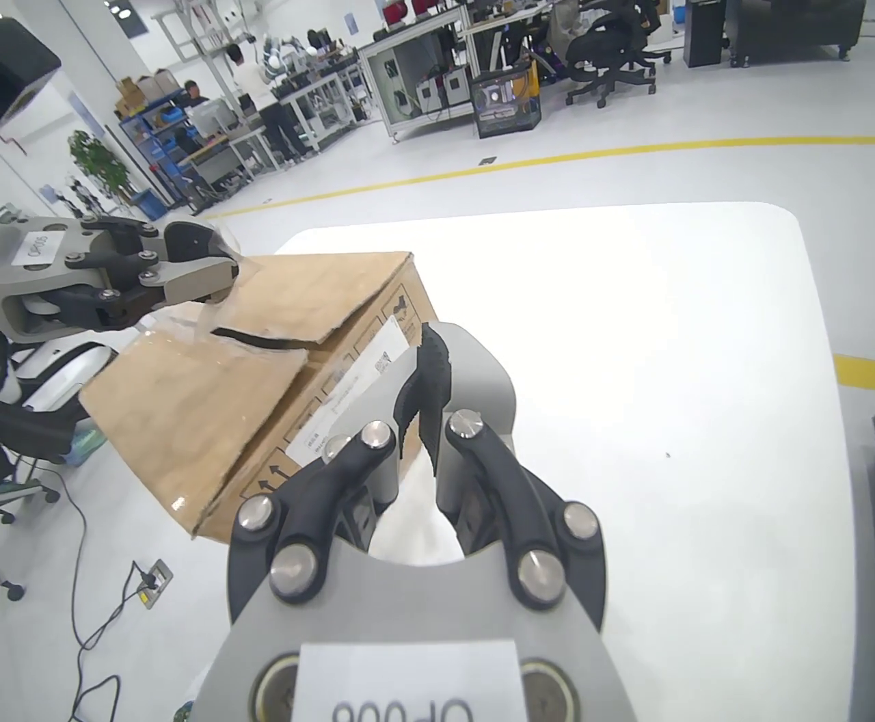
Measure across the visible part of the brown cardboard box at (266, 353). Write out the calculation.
Physical span ≈ 23.5 cm
Edges: (140, 479), (367, 253)
Span in the image = √((367 - 140)² + (479 - 253)²) = 320 px
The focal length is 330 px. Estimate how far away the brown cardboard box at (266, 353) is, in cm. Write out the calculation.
Depth = focal length · physical span / span in the image = 330 · 23.5 / 320 = 24.2 cm
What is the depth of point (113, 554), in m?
1.13
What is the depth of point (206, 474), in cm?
18.7
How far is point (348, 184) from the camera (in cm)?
313.9
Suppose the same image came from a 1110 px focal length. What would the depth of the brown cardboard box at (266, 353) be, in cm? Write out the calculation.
Depth = focal length · physical span / span in the image = 1110 · 23.5 / 320 = 81.5 cm
